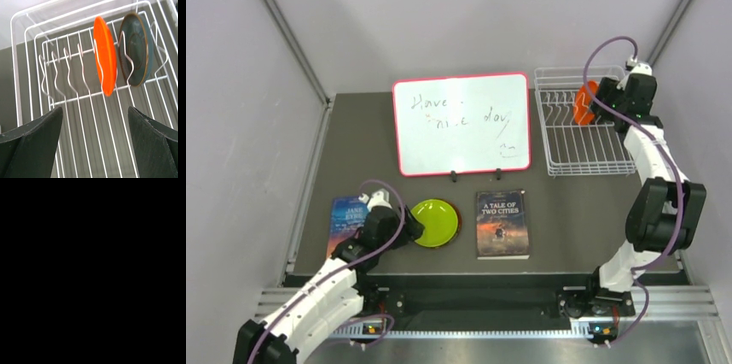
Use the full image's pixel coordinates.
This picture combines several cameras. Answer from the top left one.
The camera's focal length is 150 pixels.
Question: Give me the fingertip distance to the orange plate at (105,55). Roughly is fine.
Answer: 0.12 metres

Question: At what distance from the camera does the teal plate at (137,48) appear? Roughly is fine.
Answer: 0.27 metres

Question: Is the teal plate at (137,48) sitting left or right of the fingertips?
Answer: Right

